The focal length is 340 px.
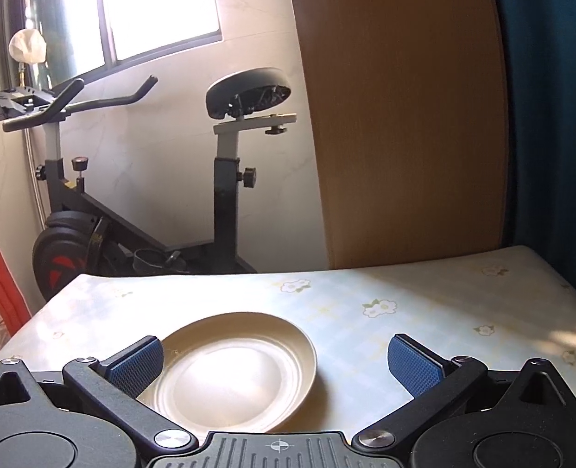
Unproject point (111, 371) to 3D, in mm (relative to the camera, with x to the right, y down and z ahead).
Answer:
(-54, 41, 90)

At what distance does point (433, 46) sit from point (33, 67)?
1569mm

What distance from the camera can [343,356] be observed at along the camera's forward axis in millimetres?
351

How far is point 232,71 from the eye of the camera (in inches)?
39.26

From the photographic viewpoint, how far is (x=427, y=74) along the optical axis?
1.393ft

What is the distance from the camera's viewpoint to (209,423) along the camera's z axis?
0.926 ft

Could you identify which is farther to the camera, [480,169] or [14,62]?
[14,62]

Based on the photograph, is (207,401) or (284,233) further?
(284,233)

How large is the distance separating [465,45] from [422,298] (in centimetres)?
36.5

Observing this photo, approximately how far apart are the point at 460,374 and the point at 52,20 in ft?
5.78

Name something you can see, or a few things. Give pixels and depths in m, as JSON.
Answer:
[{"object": "wooden panel", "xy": [402, 117], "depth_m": 0.455}, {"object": "cream plate", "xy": [241, 372], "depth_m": 0.342}]

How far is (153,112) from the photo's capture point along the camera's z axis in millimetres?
1071

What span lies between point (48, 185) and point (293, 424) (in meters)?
1.03

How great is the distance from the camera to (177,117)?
1072 mm

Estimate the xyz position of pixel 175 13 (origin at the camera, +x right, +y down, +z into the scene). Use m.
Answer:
(-0.403, -0.826, 1.049)

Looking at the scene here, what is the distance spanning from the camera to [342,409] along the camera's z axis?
283 mm

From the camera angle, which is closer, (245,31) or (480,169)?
(480,169)

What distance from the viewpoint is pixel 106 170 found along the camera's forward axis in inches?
45.99
